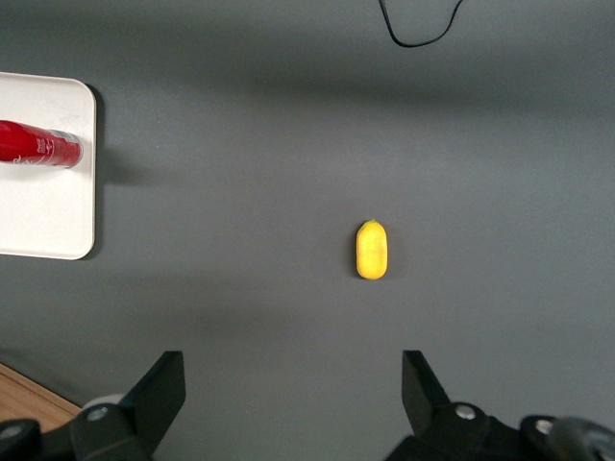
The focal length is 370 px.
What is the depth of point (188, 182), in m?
0.558
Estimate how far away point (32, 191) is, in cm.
55.6
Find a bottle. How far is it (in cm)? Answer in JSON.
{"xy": [26, 144], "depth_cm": 44.7}
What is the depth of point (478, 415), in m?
0.093
